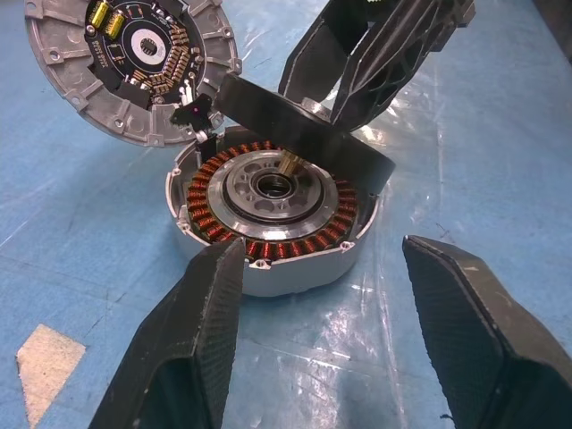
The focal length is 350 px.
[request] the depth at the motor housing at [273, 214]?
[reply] 13.9 centimetres
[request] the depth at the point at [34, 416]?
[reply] 11.3 centimetres
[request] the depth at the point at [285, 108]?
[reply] 11.4 centimetres
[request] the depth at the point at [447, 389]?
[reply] 7.8 centimetres
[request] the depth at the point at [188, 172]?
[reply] 16.3 centimetres
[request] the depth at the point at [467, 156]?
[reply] 22.0 centimetres
